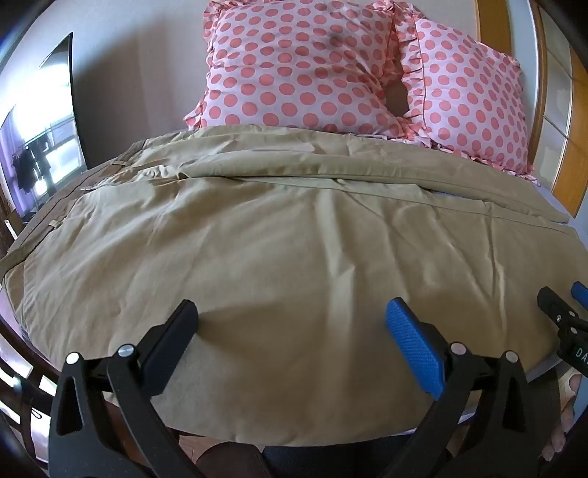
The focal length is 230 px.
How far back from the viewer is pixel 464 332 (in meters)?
0.097

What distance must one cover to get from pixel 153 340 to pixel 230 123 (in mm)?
405

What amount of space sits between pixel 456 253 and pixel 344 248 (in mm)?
96

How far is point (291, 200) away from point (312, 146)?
0.557 feet

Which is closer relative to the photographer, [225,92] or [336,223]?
[336,223]

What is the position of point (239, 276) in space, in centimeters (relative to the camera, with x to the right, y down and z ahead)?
(-3.3, 2.1, 13.4)

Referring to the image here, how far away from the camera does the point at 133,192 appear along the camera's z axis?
0.651 feet

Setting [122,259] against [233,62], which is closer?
[122,259]

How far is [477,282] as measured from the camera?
123 millimetres

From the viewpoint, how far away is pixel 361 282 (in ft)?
0.428

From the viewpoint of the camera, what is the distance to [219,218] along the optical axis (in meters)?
0.180

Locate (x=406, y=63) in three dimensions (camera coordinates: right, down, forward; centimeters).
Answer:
(28.1, -44.1, 37.5)

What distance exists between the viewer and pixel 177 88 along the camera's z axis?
1.617 feet

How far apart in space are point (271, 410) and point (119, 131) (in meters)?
0.916

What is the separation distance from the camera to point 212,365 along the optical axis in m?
0.090

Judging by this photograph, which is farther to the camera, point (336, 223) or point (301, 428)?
point (336, 223)

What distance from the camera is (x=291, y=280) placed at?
5.21 inches
